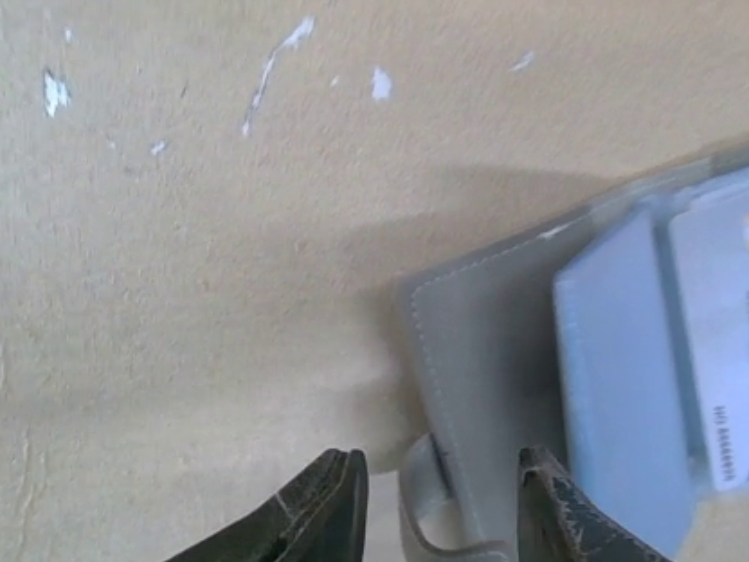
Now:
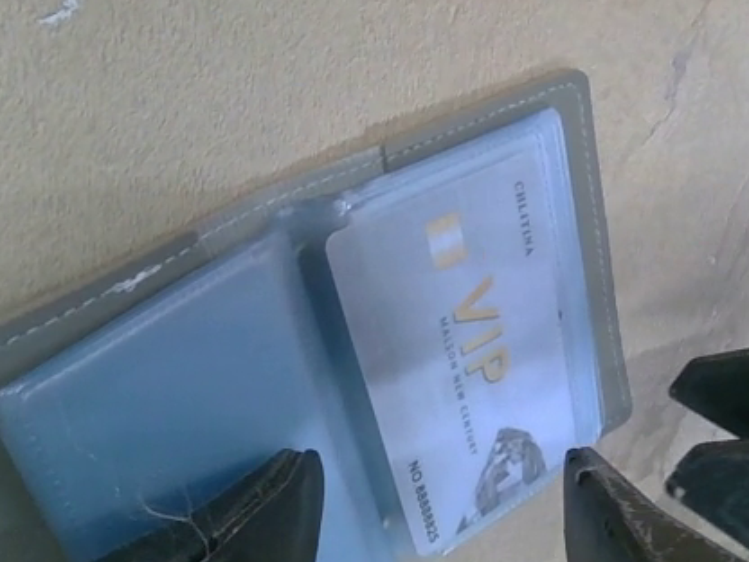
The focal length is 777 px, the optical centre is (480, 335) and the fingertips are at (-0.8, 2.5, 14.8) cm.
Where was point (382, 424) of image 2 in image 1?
[698, 371]
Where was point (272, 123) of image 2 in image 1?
[639, 138]
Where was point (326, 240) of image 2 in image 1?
[671, 220]
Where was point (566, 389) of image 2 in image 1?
out of view
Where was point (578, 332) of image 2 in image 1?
out of view
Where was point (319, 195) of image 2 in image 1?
[668, 188]
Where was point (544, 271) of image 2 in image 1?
out of view
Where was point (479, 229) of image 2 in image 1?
out of view
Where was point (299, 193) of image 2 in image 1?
[654, 187]
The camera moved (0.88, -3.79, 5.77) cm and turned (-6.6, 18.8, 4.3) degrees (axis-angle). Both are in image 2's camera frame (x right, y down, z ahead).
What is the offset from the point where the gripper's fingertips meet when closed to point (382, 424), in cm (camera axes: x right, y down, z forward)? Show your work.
Same point in image 1: (698, 371)
Lens distortion: small
With the camera's turn undone = (698, 371) rotated by (6.6, -18.8, -4.3) degrees = (436, 275)
Parallax in y = 275 − 424 = -149 px
Pixels from centre = 275 − 335 = -60 px
Depth = (focal length × move down − pixels from centre × move ahead) ÷ parallax = (777 × (-3.79) − (-60) × 5.77) ÷ (-149) = (-2944.83 − (-346.2)) ÷ (-149) = -2598.63 ÷ (-149) = 17.4 cm
Right of the camera = (x − centre x) × depth ÷ focal length = (382 − 480) × 17.4 ÷ 777 = -2.2 cm
Down from the camera = (y − centre y) × depth ÷ focal length = (424 − 335) × 17.4 ÷ 777 = 2.0 cm
From the fingertips = (right, down, depth) − fingertips = (-2.2, 2.0, 17.4) − (-0.8, 2.5, 14.8) = (-1.4, -0.5, 2.6) cm
If I closed now, would that point be between the fingertips? no
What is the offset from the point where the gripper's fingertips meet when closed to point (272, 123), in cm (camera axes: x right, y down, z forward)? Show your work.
Same point in image 1: (639, 138)
Lens distortion: small
With the camera's turn undone = (639, 138) rotated by (6.6, -18.8, -4.3) degrees = (363, 39)
Parallax in x = 363 − 272 = 91 px
Pixels from centre = 363 − 480 = -117 px
Depth = (focal length × move right − pixels from centre × move ahead) ÷ parallax = (777 × 0.88 − (-117) × 5.77) ÷ 91 = (683.76 − (-675.09)) ÷ 91 = 1358.85 ÷ 91 = 14.9 cm
Right of the camera = (x − centre x) × depth ÷ focal length = (272 − 480) × 14.9 ÷ 777 = -4.0 cm
Down from the camera = (y − centre y) × depth ÷ focal length = (123 − 335) × 14.9 ÷ 777 = -4.1 cm
From the fingertips = (right, down, depth) − fingertips = (-4.0, -4.1, 14.9) − (-0.8, 2.5, 14.8) = (-3.2, -6.6, 0.1) cm
If I closed now, would that point be between the fingertips? no
